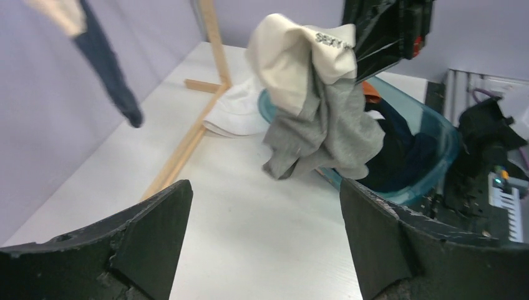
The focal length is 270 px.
- Is the white cloth at column 285, row 42 less than 7.8 cm away from the gripper tips or not?
= nope
